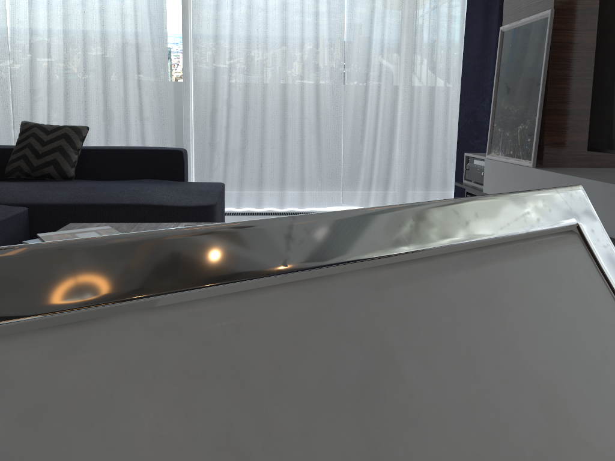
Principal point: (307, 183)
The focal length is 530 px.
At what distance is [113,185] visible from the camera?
2.89m

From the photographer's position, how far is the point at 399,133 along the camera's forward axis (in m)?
4.08

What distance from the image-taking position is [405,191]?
13.5 feet

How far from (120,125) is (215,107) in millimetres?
735

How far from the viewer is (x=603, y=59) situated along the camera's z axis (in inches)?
87.8

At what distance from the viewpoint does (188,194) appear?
2.85 m

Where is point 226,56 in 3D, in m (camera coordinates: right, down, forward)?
(-0.60, -0.93, 3.90)

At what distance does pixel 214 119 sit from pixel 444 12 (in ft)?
6.26

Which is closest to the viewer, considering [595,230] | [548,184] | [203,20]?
[595,230]

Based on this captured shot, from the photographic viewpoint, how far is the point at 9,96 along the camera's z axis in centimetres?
381

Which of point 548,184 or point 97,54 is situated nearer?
point 548,184

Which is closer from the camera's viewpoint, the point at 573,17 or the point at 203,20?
the point at 573,17

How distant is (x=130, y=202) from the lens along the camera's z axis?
2.54 m

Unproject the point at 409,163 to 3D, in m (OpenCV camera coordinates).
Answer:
(0.78, -0.15, 4.08)

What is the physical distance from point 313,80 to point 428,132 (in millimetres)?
962

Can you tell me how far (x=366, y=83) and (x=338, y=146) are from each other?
0.52 metres

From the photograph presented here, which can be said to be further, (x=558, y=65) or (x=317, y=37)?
(x=317, y=37)

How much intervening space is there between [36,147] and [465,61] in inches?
119

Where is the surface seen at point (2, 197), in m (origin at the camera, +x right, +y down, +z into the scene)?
(-1.45, 0.07, 2.53)

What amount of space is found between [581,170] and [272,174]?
225 centimetres

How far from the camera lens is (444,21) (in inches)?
158

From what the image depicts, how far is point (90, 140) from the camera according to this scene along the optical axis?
3.90 m

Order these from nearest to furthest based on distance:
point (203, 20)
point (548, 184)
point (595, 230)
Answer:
point (595, 230) < point (548, 184) < point (203, 20)
